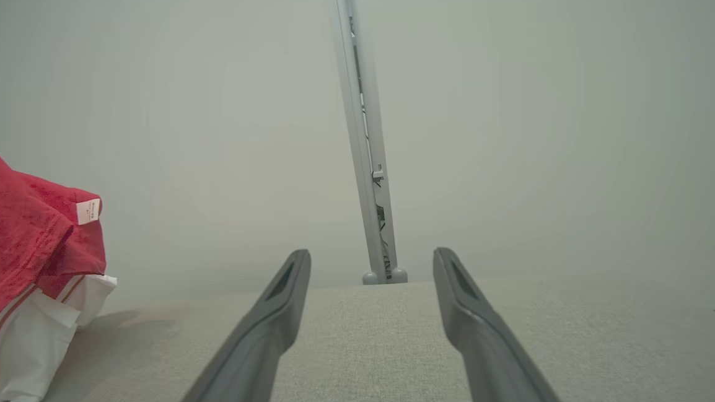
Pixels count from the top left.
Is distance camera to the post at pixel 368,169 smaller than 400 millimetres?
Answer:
No
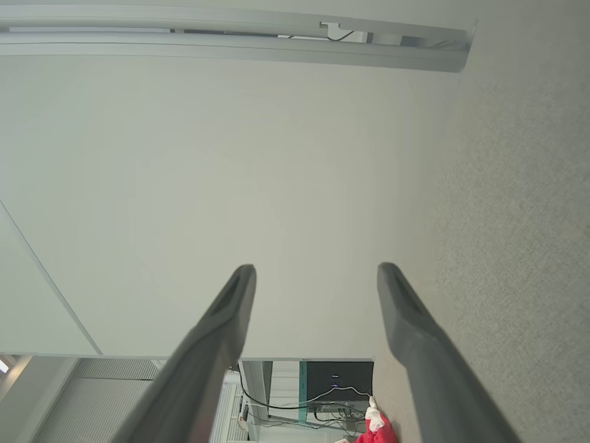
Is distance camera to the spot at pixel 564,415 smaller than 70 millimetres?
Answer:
No
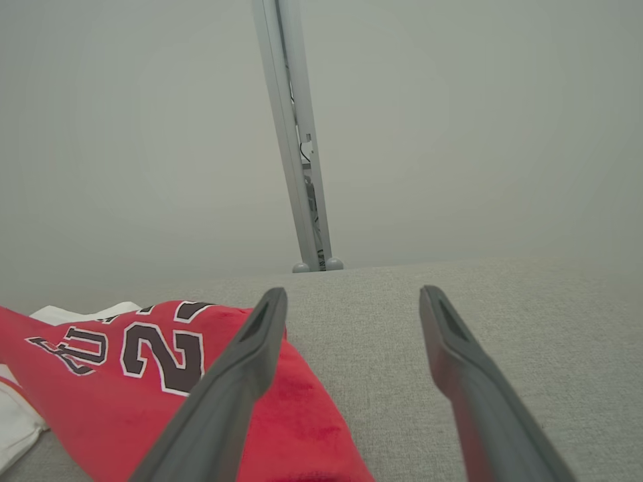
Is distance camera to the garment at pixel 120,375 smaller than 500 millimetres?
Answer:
Yes
